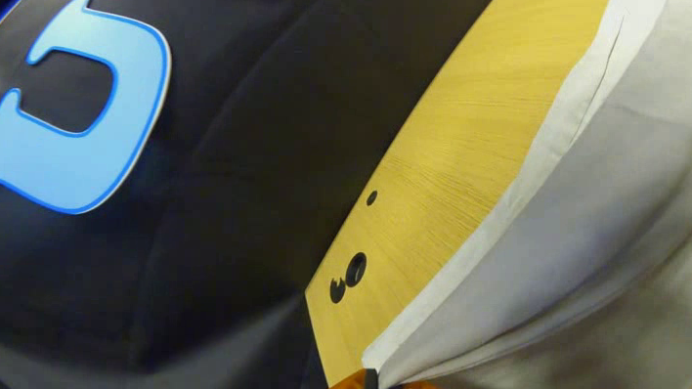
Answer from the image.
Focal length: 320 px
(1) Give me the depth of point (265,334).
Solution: Roughly 49.6 cm.
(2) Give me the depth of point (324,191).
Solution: Roughly 48.6 cm.
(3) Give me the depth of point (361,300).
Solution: Roughly 36.6 cm.
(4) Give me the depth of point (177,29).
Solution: Roughly 32.0 cm.
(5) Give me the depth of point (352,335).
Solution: Roughly 34.6 cm.
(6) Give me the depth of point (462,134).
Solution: Roughly 34.4 cm.
